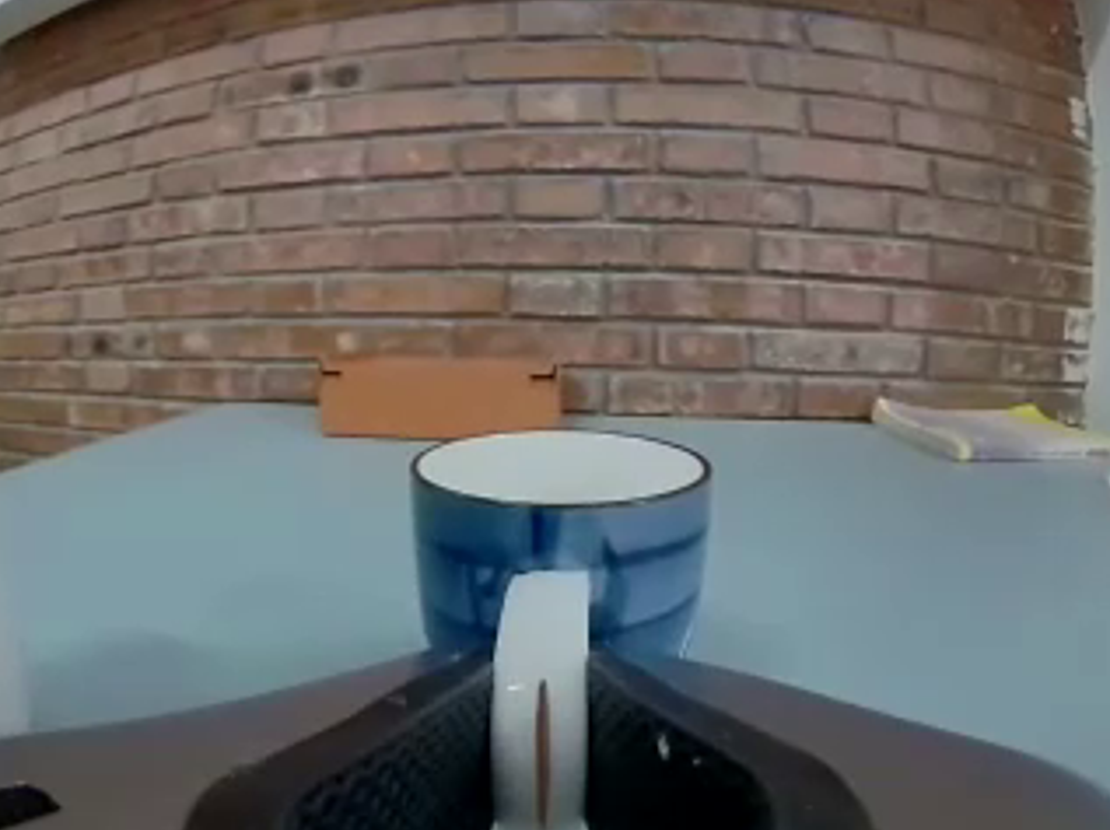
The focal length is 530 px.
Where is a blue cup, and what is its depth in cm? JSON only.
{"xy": [558, 520], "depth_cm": 11.1}
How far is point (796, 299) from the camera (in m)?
0.59
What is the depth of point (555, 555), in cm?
11.0
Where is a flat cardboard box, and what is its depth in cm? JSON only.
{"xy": [439, 400], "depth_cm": 49.9}
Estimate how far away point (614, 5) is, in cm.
56.2
